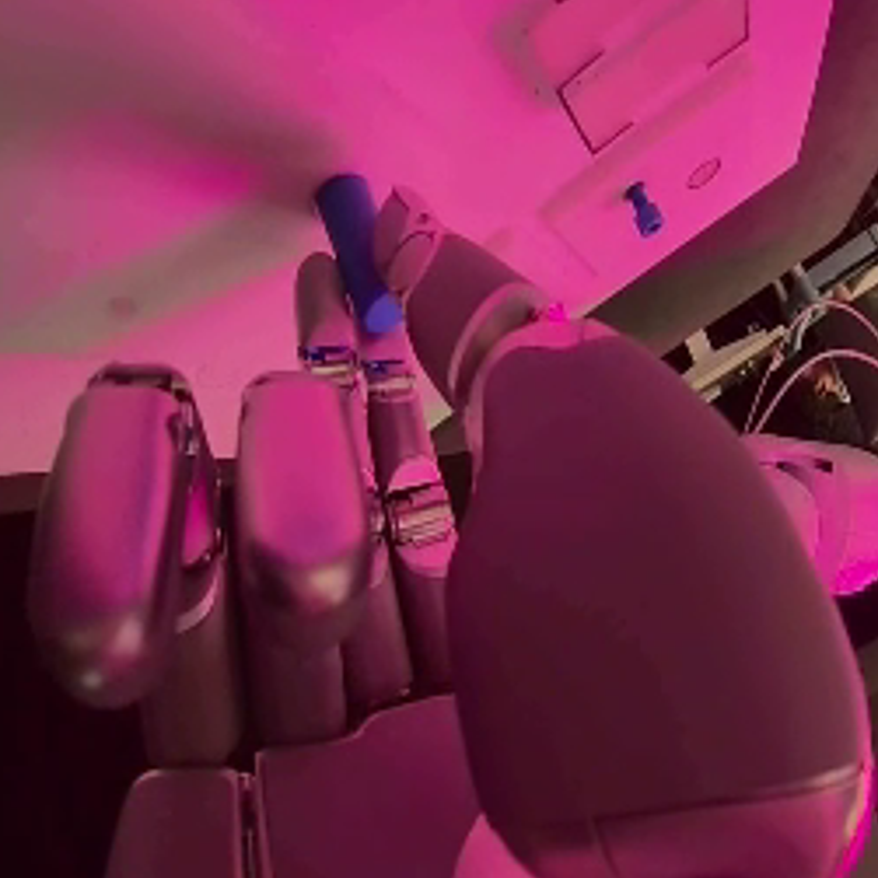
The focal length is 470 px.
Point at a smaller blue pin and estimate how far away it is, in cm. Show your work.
Position in the image: (348, 208)
Edges: (335, 176), (389, 331)
Span in pixels = sqrt((389 - 335)^2 + (331 - 176)^2) = 164 px
Actual span: about 4.3 cm
Distance = focal length * actual span / span in pixels = 470 * 4.3 / 164 = 12.3 cm
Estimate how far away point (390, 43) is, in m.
0.109
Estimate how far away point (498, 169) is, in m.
0.173
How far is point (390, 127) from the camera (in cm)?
13.3
